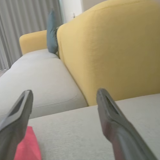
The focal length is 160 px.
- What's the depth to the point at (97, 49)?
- About 55.3cm from the camera.
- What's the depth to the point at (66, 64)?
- About 130.4cm from the camera.
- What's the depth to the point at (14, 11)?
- About 336.0cm from the camera.
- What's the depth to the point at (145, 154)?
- About 6.5cm from the camera.
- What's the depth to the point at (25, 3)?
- About 336.9cm from the camera.
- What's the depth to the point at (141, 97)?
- About 51.1cm from the camera.
